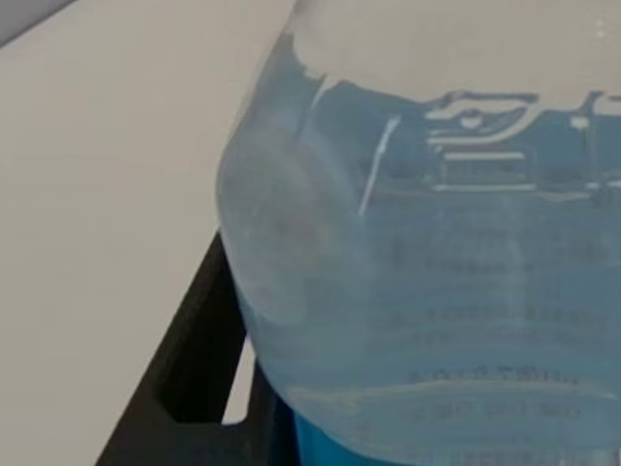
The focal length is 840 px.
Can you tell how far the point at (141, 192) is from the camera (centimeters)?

32.6 centimeters

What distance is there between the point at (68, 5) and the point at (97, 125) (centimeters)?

13.8 centimeters

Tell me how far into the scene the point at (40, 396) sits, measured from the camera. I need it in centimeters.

25.5 centimeters

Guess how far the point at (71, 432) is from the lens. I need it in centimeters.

24.3 centimeters

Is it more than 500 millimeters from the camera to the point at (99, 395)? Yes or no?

no

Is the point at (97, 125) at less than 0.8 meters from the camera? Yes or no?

yes

